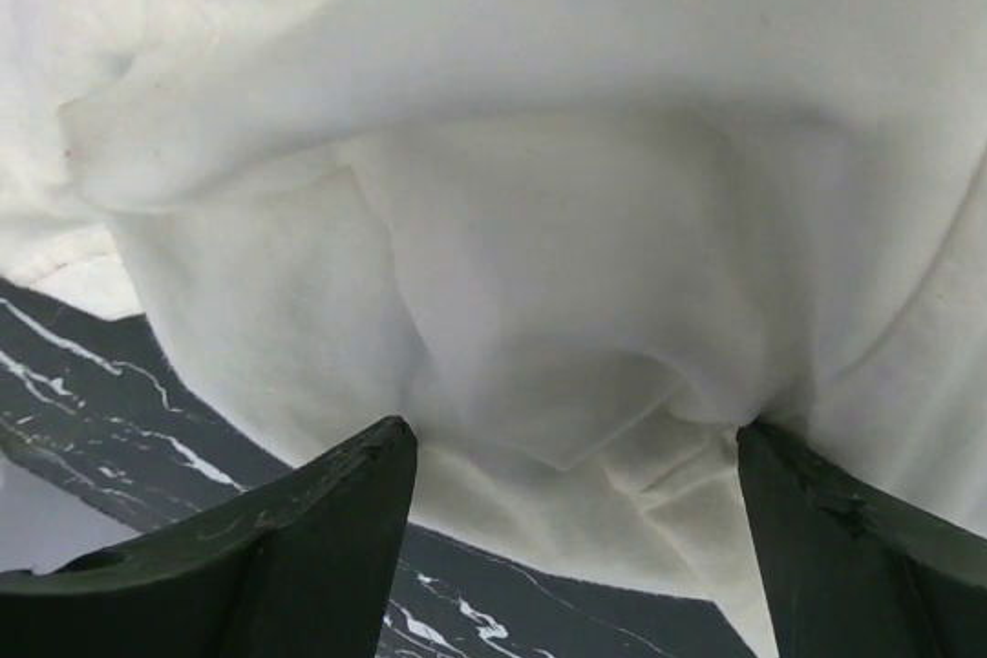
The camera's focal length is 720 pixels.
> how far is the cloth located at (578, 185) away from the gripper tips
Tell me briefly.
Approximately 2 inches.
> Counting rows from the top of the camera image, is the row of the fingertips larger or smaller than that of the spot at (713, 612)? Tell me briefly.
The row number is smaller for the fingertips.
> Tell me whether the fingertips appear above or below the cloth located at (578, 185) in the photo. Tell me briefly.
In the photo, the fingertips are below the cloth located at (578, 185).
